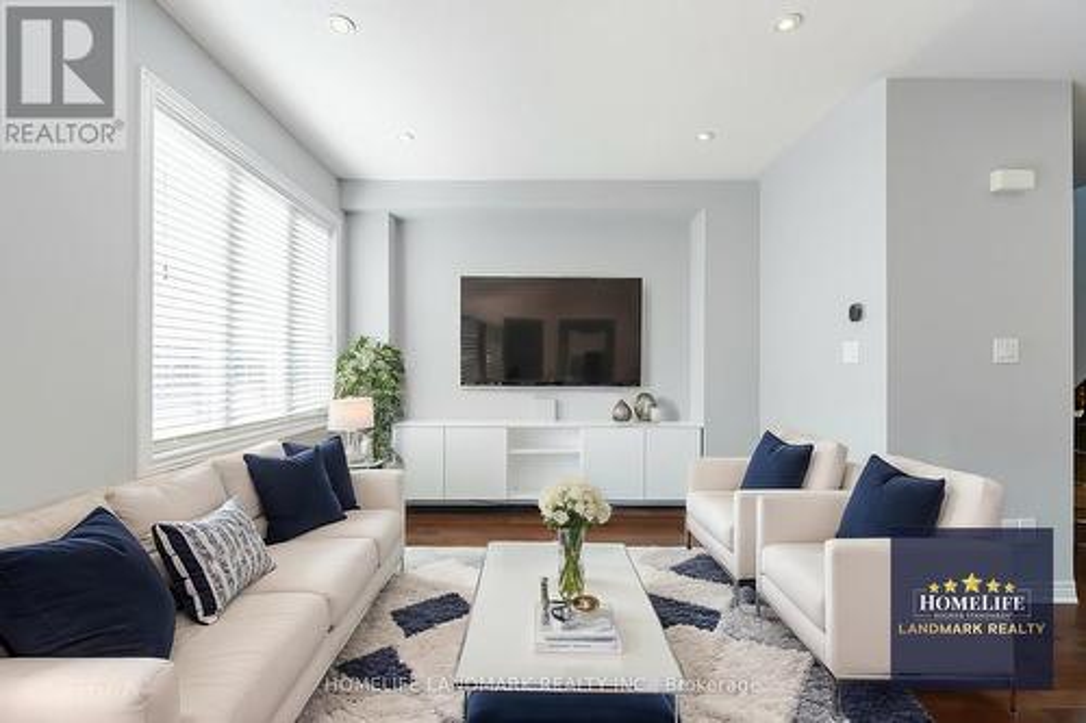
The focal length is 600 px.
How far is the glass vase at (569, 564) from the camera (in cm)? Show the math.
Opposite edges: (571, 527), (570, 601)
Actual size ≈ 26.6 cm
Size in the image = sqrt((571 - 570)^2 + (601 - 527)^2) = 74 px
Depth = focal length * actual size / size in the image = 600 * 26.6 / 74 = 215.7 cm
